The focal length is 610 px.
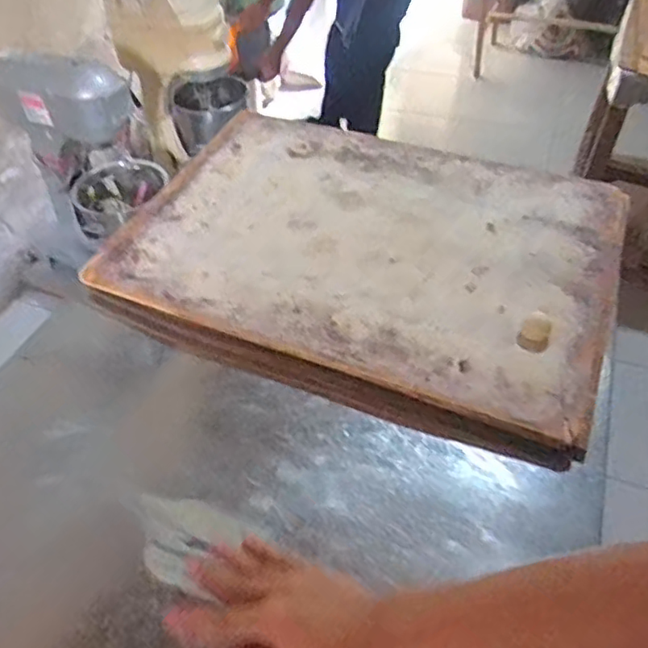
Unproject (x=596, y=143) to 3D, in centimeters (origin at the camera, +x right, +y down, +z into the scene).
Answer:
(90.5, -59.9, 203.8)

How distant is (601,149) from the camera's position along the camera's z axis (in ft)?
6.817

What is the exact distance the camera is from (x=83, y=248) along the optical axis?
6.362ft

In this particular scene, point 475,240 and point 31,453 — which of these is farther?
point 475,240

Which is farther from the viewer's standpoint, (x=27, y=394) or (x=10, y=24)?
(x=10, y=24)

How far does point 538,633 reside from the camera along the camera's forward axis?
433mm

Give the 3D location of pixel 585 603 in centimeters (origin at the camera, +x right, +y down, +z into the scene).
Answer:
(17.7, 18.9, 42.4)

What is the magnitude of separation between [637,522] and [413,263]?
1.290m

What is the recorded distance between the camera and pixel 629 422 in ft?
6.412

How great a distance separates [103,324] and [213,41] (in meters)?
1.343

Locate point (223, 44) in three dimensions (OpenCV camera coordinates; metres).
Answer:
(-0.302, -0.839, 1.801)

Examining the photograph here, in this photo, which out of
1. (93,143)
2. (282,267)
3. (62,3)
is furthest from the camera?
(62,3)

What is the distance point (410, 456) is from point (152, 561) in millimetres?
260

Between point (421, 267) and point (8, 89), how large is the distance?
1.404 metres

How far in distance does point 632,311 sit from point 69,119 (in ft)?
5.798

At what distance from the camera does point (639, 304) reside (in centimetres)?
194.1

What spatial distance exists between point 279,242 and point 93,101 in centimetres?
104.3

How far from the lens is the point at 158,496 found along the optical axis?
58.7 centimetres

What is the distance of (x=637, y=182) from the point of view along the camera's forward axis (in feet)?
7.320

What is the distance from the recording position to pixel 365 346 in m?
0.666

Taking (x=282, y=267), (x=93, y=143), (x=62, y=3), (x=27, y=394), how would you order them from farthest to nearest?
1. (x=62, y=3)
2. (x=93, y=143)
3. (x=282, y=267)
4. (x=27, y=394)

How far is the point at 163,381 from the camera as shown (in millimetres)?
684

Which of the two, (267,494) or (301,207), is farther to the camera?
(301,207)
